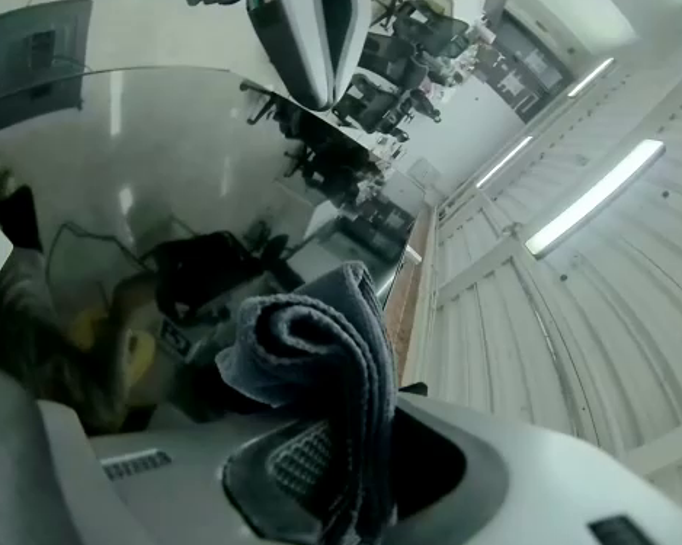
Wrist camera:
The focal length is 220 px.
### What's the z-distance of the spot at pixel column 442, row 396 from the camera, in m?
1.45 m

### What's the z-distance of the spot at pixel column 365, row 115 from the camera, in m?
2.09 m

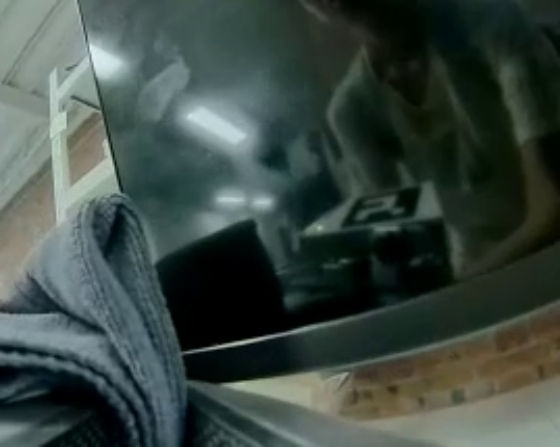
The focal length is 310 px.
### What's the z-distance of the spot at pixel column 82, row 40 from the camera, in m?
1.63 m

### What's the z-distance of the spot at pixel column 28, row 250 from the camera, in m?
1.95 m

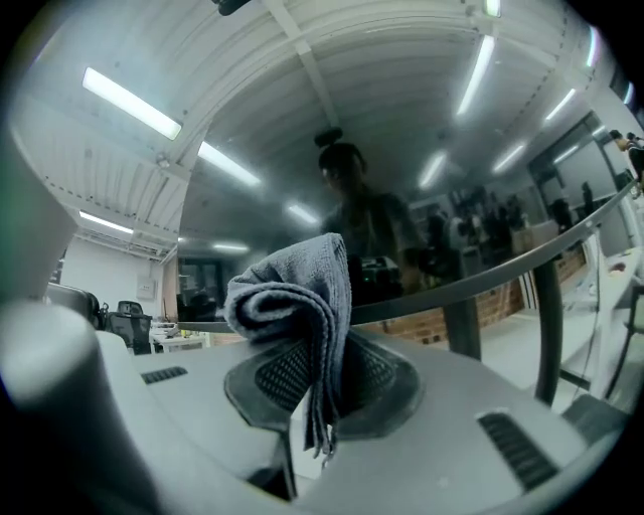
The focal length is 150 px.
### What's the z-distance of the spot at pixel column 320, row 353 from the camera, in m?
0.08 m

